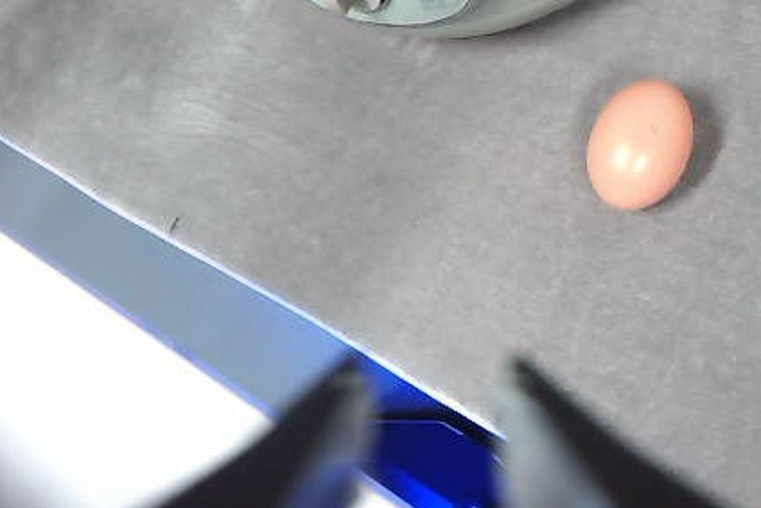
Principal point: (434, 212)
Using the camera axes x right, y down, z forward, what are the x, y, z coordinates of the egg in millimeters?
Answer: 88, -31, 342
